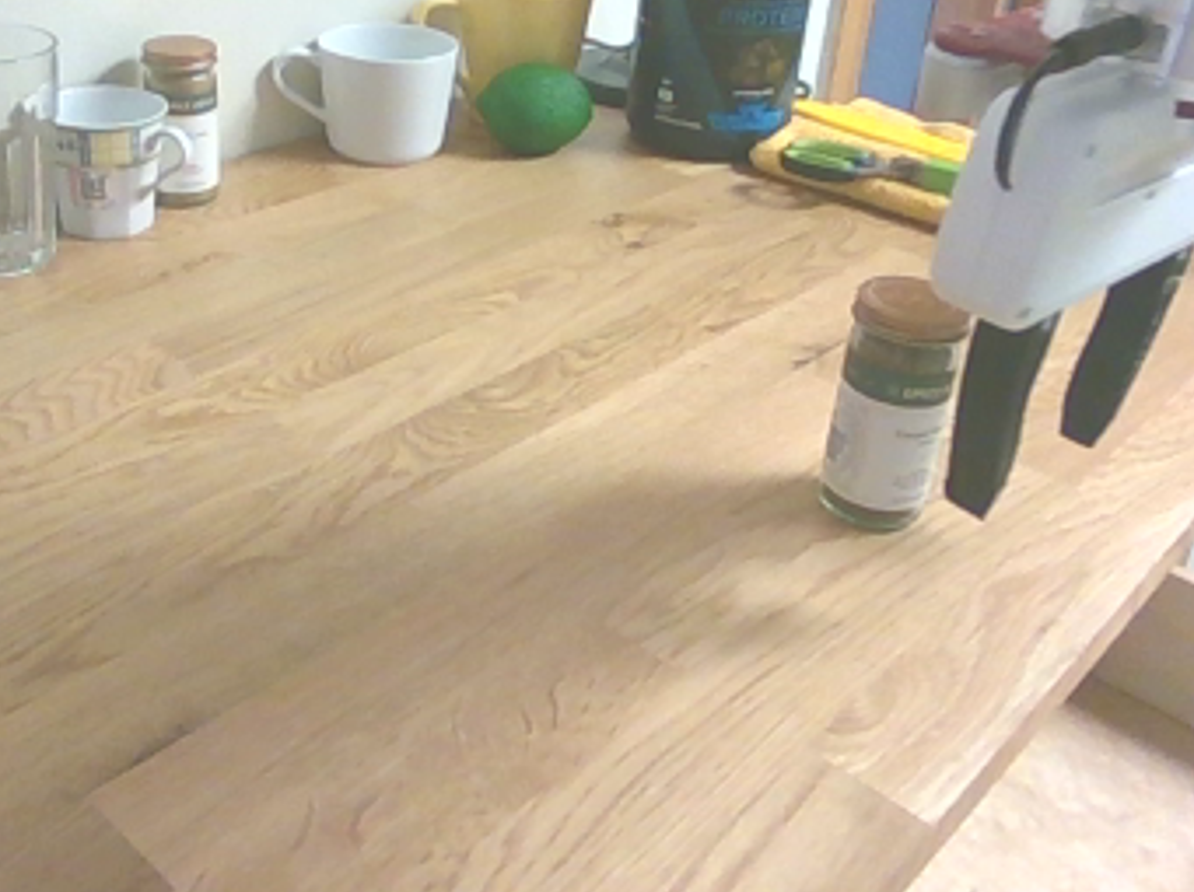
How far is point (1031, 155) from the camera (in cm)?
42.7
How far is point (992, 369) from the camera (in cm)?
49.6
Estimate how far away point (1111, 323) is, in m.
0.558
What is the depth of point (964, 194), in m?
0.445
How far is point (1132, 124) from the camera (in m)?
0.434
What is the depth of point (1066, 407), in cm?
58.2
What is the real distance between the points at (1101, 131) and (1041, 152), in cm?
1.8
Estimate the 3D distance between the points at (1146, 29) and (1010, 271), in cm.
9.1
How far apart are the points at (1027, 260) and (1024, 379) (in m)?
0.074
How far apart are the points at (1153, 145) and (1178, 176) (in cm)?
2.9
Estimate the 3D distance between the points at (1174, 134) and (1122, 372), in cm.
13.0
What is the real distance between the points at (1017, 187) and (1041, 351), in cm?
8.1
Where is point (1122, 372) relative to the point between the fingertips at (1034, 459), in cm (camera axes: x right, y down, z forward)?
3.8, -3.5, 0.4
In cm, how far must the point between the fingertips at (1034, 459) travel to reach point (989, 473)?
5.2
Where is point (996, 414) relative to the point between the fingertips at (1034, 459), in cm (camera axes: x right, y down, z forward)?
-3.8, -2.4, -5.2
